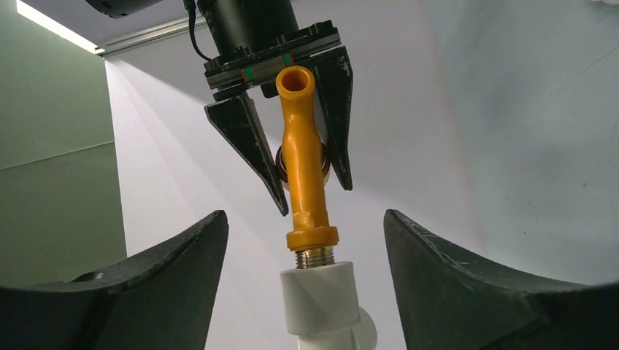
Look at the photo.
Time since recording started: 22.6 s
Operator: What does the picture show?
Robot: A black robot gripper is next to an orange tube-like part attached to a white pipe fitting, with a second pair of dark gripper fingers in the foreground.
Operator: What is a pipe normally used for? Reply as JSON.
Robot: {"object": "pipe", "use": "carrying liquids or gases"}
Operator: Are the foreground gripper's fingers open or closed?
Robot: The foreground gripper's fingers are open.
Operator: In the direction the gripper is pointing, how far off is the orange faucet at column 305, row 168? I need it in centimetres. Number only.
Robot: 2.8
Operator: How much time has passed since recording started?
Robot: 22.6 seconds
